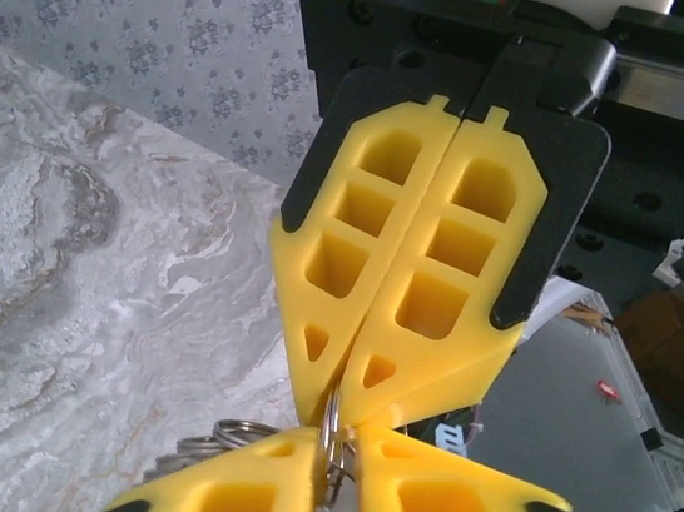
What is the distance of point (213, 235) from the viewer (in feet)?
1.761

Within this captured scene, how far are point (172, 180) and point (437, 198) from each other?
51.6 centimetres

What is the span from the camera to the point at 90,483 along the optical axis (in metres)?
0.322

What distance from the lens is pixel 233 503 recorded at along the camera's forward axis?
0.070 metres

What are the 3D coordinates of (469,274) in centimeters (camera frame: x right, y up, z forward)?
(2.2, -0.3, 8.6)

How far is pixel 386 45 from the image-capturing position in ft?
0.373

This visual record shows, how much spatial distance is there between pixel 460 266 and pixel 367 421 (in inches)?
1.31

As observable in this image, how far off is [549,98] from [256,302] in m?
0.444

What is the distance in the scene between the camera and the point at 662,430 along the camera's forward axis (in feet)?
2.529

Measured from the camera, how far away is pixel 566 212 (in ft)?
0.276

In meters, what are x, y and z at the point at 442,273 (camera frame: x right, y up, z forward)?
(0.018, -0.003, 0.087)

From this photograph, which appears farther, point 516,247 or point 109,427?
point 109,427

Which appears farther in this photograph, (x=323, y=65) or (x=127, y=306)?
(x=127, y=306)

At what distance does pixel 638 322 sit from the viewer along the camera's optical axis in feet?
9.637

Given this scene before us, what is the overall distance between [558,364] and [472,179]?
76.2cm

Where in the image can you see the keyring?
(333,442)

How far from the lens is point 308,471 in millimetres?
71

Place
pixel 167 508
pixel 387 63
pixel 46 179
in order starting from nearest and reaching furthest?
pixel 167 508 → pixel 387 63 → pixel 46 179
